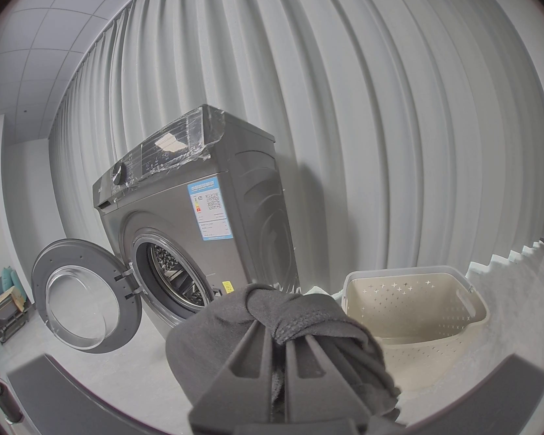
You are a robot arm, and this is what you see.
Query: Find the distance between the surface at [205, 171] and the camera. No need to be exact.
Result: Estimated at 11 inches.
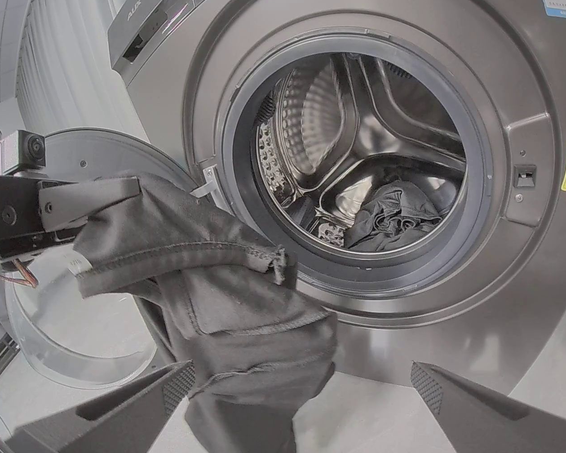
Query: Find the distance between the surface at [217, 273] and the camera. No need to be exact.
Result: Estimated at 6 inches.
